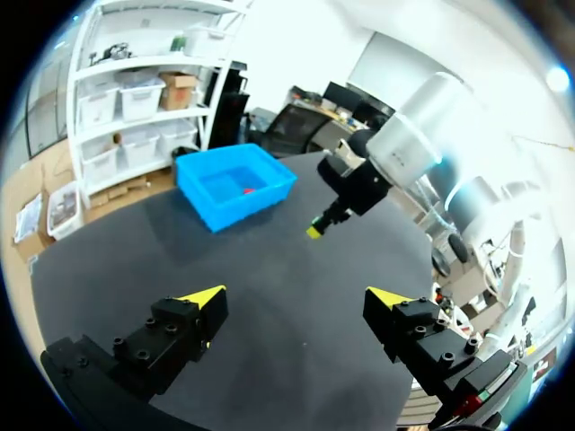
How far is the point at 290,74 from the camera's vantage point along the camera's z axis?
6.521 feet

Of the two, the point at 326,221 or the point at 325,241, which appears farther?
the point at 325,241

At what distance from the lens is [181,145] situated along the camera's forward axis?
4.004 feet

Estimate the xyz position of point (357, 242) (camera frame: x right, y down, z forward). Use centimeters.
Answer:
(16.4, 6.2, 48.6)

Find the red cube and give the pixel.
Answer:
[247,190]

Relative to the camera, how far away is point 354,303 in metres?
0.341

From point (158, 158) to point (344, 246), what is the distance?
4.812ft

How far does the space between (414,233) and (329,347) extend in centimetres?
66.7

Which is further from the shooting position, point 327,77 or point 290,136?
point 327,77

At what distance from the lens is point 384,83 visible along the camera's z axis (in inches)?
92.74

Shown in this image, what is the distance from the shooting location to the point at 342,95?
99.83 inches

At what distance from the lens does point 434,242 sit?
230.3 cm

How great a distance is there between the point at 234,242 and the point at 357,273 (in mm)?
272

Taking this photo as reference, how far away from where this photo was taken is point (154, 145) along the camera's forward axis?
1015 millimetres

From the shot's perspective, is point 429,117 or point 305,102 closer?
point 429,117

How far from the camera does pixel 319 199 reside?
1.812 feet

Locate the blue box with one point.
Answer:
(225, 202)

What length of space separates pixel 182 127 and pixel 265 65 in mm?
1252

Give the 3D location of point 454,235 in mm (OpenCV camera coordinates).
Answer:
(1445, 146, 1279)
